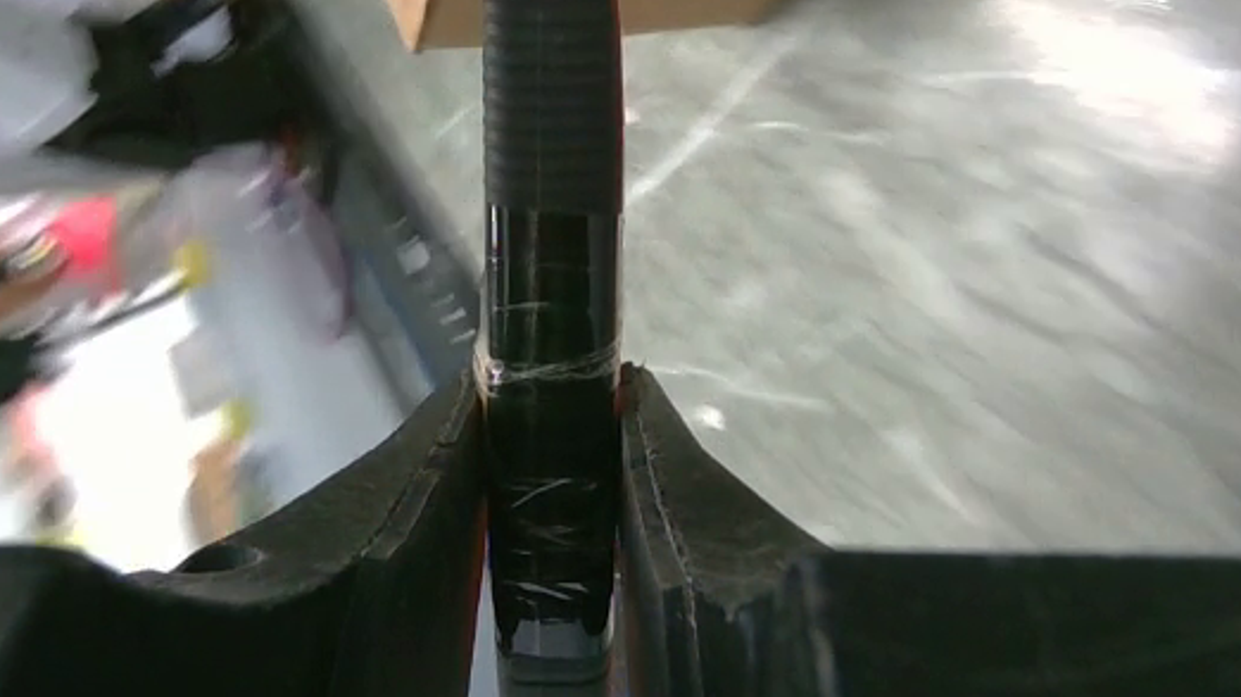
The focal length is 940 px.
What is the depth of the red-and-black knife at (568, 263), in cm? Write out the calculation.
Real span ≈ 1.7 cm
Edges: (485, 264), (618, 263)
Span in pixels = √((618 − 485)² + (264 − 263)²) = 133 px
Depth = focal length × real span / span in pixels = 940 × 1.7 / 133 = 12.0 cm
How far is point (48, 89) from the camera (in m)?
0.507
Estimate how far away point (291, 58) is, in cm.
61.6
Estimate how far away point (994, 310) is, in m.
0.218
